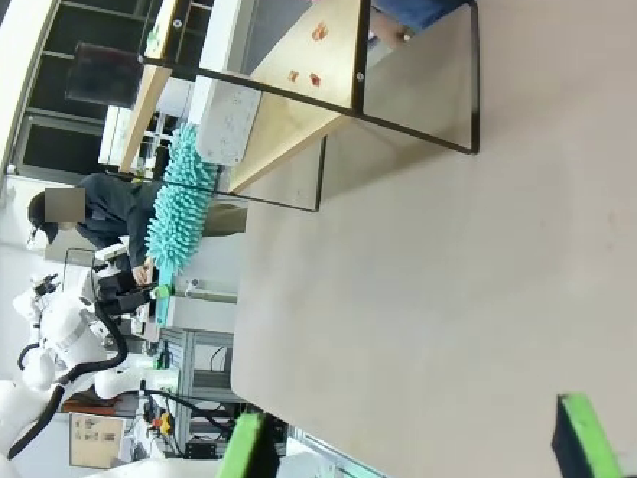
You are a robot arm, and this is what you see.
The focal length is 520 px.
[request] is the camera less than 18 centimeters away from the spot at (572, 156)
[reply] no
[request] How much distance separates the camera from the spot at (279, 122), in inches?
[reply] It's roughly 26.1 inches from the lens.
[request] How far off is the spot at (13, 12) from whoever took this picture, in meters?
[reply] About 4.126 meters from the camera.
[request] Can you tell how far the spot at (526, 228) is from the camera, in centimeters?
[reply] Around 47.0 centimeters.
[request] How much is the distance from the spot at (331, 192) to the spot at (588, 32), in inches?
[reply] About 20.5 inches.
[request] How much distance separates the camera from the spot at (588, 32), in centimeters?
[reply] Somewhere near 42.3 centimeters.
